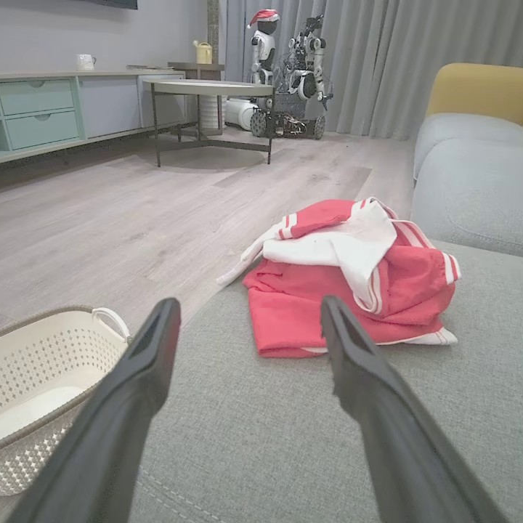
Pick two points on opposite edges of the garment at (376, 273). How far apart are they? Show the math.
Actual size ≈ 19.6 cm
Endpoints: (244, 285), (458, 266)
Apparent size = sqrt((458 - 244)^2 + (285 - 266)^2) = 215 px
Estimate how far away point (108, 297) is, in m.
0.983
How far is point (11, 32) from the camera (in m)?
1.764
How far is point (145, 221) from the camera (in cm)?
143.4
